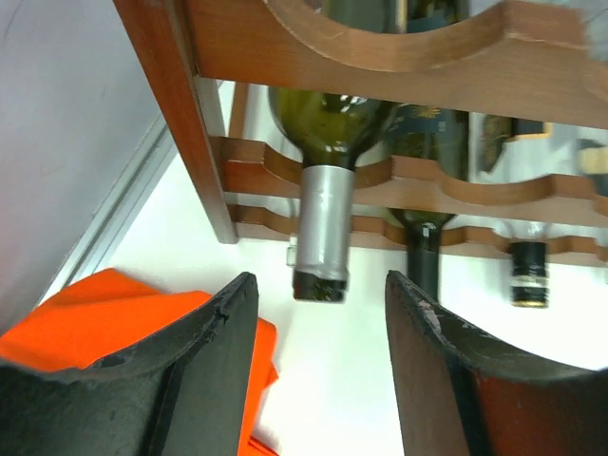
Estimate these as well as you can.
Tell me the distance from the viewpoint to the silver-neck bottle at (325,191).
Answer:
about 21.1 cm
Give me the range from the camera to the surface at (168,338).
Answer:
about 8.9 cm
Estimate depth: the orange cloth at (125,324).
Answer:
about 27.9 cm
In this photo, does the surface at (540,327) lie less than 20 cm from the point the shot was taken from?
Answer:
no
Tell me the distance between the surface at (168,338) and the orange cloth at (125,324).
Answer:
about 21.5 cm
What depth would a depth sensor at the camera report for the surface at (253,234)?
Answer:
about 35.0 cm
Based on this photo, what's the distance between the silver-neck bottle at (325,191) and the surface at (540,327)?
Answer:
about 28.0 cm
distance camera the surface at (225,224)
Answer:
about 29.3 cm
